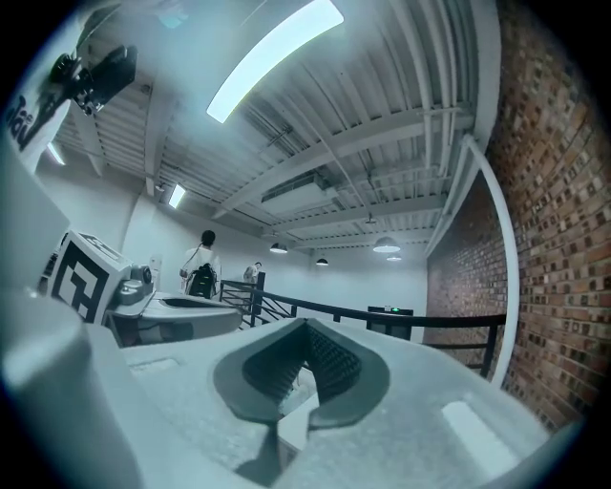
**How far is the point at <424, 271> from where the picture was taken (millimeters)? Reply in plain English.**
Seen from the camera, the point at <424, 271> lies at a depth of 5103 millimeters.

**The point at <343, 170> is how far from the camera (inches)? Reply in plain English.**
From where the picture was taken, the point at <343, 170> is about 67.6 inches away.

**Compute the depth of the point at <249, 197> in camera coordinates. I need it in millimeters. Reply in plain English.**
Relative to the camera, the point at <249, 197> sits at a depth of 2731 millimeters.

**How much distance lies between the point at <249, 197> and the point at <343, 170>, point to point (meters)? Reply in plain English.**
Measured point to point, the point at <249, 197> and the point at <343, 170> are 1.928 meters apart.

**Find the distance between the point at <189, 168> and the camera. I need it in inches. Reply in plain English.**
The point at <189, 168> has a depth from the camera of 88.4 inches.

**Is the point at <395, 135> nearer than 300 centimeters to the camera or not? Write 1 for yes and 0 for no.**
1

